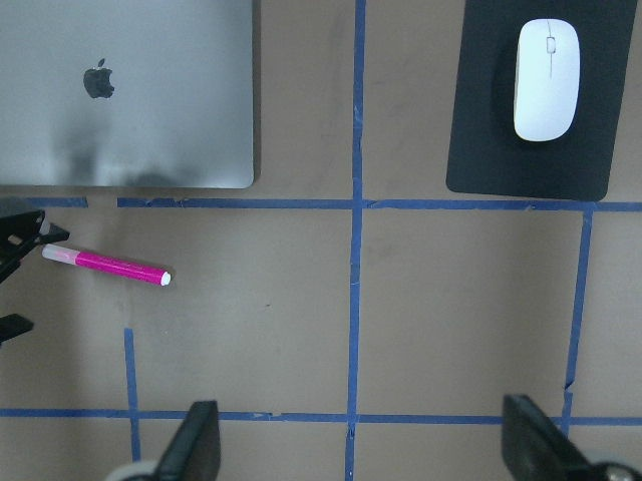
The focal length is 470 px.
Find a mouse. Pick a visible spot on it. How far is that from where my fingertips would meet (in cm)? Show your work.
Where the fingertips would meet: pixel (357, 408), depth ≈ 16.0 cm
Mouse: pixel (547, 65), depth ≈ 43.5 cm
Ahead = object depth − fingertip depth = 43.5 − 16.0 = 27.5 cm
Right of the fingertips ≈ 19.8 cm
Down from the fingertips ≈ -22.1 cm
Straight-line distance = √(ahead² + right² + down²) = √(27.5² + 19.8² + (-22.1)²) = 40.5 cm
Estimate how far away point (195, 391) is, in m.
0.521
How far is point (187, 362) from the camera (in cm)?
51.6
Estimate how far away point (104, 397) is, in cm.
52.4
